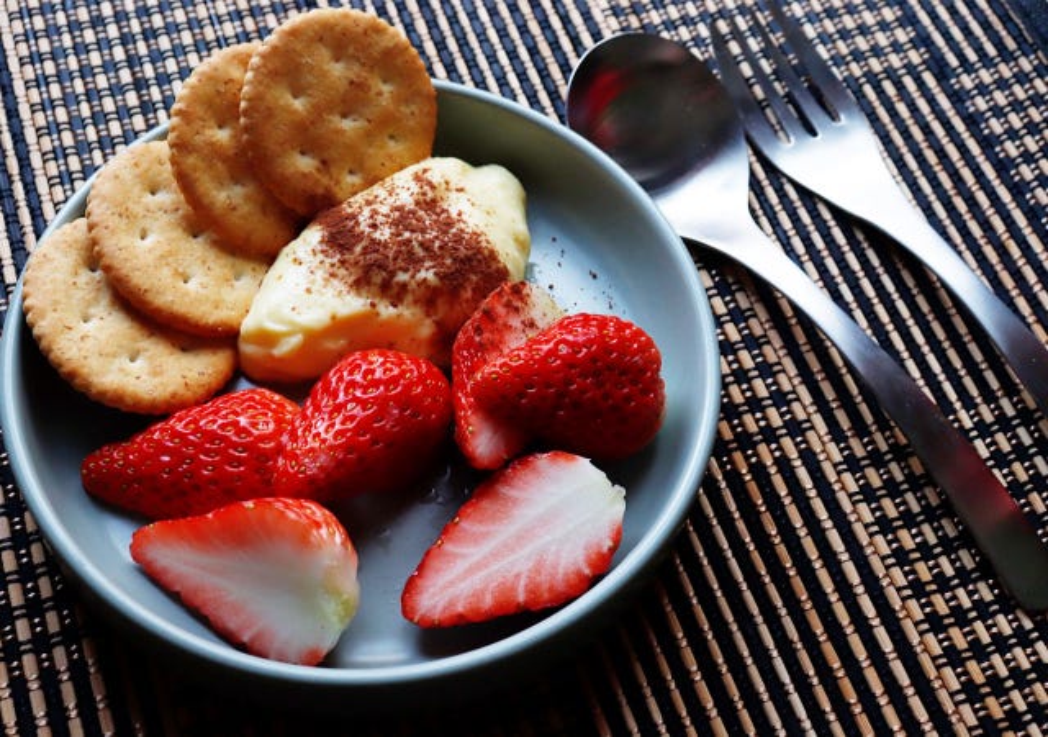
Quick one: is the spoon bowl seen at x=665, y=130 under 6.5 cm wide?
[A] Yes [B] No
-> [A]
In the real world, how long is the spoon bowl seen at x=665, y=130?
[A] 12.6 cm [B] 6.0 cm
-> [B]
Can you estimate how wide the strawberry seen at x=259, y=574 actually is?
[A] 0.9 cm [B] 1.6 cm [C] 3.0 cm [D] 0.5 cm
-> [C]
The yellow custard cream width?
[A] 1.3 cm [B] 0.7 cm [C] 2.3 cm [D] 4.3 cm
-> [D]
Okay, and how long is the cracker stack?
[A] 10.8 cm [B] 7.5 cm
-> [A]
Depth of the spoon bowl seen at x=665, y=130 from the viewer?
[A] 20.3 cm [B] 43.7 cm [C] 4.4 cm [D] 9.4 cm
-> [B]
